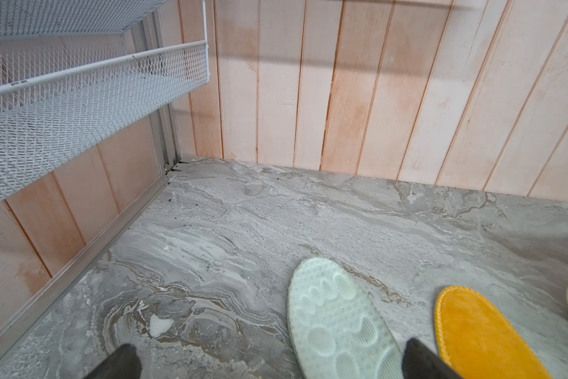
the fuzzy yellow insole depth from viewpoint ... 21.4 centimeters.
lateral correction for the fuzzy yellow insole ... Right.
